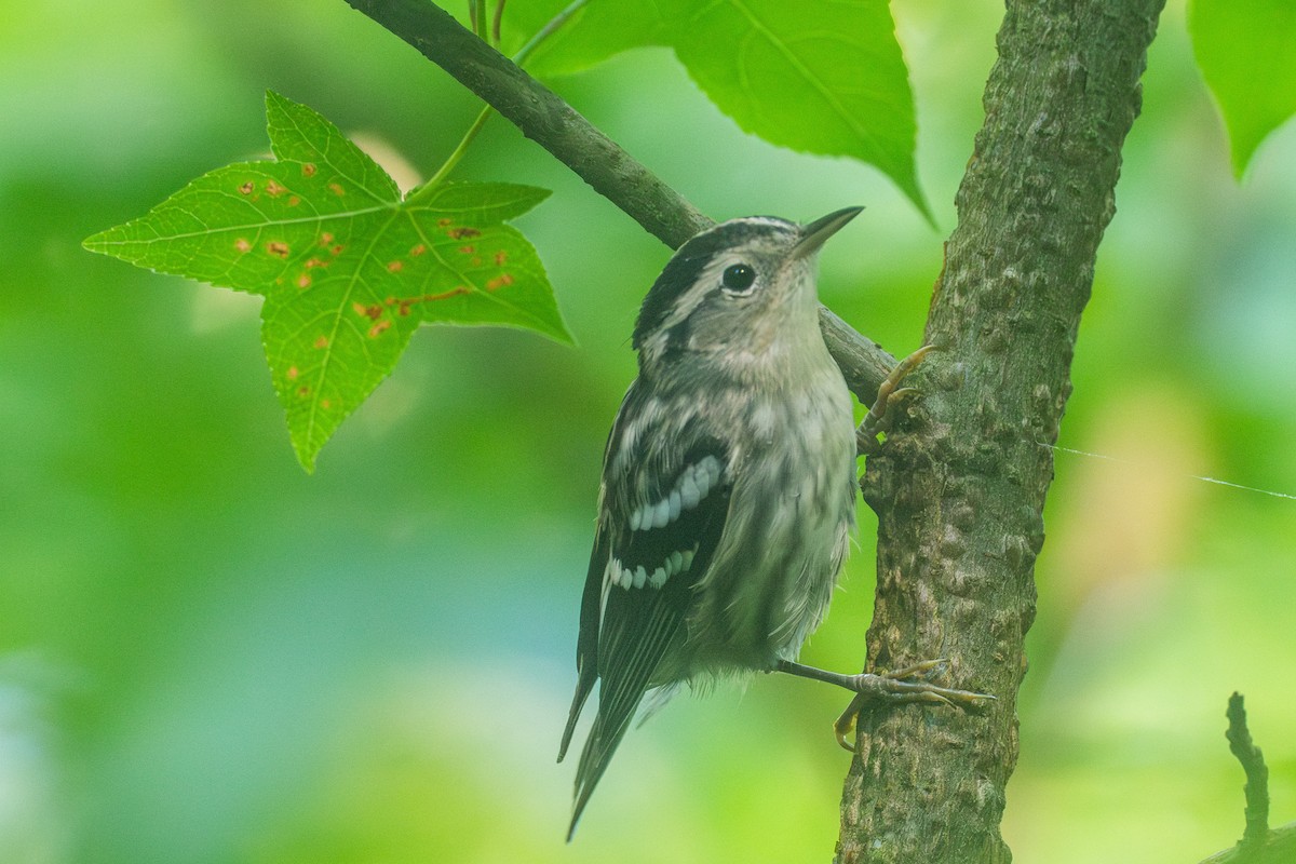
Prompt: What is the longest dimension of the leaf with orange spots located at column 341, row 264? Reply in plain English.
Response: My estimate is 7.1 cm.

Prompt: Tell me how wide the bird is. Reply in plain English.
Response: roughly 4.4 cm

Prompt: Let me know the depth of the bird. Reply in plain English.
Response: The camera is 25.0 cm from the bird.

